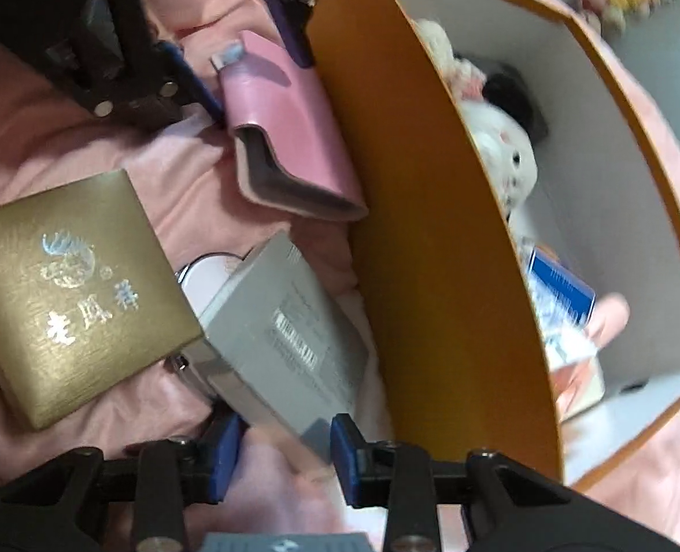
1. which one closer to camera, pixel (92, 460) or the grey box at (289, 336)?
pixel (92, 460)
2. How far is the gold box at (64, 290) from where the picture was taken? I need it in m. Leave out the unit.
0.094
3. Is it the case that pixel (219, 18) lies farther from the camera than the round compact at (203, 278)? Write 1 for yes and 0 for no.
1
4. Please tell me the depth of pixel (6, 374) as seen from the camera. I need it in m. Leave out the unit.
0.080
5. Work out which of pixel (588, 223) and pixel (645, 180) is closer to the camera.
pixel (645, 180)
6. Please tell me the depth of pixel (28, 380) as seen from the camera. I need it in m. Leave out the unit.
0.083
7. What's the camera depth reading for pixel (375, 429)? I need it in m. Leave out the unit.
0.213
